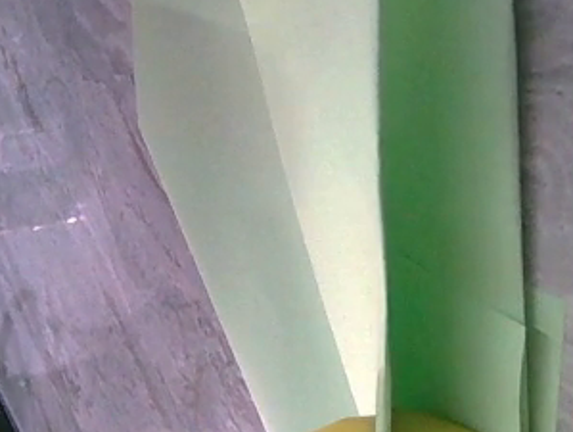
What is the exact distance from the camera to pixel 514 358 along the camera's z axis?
77 millimetres

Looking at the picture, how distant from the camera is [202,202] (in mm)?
141

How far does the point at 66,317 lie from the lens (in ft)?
0.84

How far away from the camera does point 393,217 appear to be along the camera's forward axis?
0.290 feet

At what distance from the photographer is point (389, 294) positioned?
0.295 ft

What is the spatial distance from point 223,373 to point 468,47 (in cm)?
9.6

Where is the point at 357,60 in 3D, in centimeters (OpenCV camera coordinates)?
(0.9, -1.9, 8.9)

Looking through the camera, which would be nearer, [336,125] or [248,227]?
[336,125]

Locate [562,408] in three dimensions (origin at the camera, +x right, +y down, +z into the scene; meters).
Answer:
(0.028, 0.020, 0.075)

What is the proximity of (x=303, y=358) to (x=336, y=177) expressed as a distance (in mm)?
33

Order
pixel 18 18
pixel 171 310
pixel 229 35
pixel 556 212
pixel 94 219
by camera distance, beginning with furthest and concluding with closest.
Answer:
pixel 18 18 → pixel 94 219 → pixel 171 310 → pixel 229 35 → pixel 556 212

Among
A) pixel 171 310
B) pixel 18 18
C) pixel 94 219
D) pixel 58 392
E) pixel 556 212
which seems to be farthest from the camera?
pixel 58 392

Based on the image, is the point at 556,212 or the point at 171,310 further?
the point at 171,310

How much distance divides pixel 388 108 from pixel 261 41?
0.103 feet

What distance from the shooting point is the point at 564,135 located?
0.223ft

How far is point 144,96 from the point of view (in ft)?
0.52

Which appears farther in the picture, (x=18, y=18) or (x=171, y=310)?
(x=18, y=18)

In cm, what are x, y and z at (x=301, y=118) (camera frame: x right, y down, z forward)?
(0.2, -1.4, 10.3)

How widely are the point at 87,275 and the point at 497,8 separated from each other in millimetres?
175

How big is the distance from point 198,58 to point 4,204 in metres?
0.20

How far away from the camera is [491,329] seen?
0.259 ft

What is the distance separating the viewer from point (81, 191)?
213 mm
